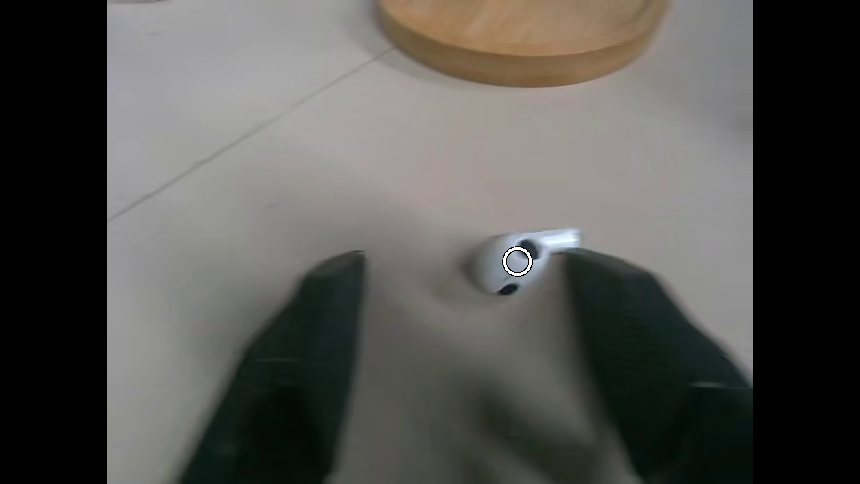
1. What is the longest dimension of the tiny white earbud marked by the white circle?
around 27 mm
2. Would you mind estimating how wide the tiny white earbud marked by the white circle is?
around 13 mm
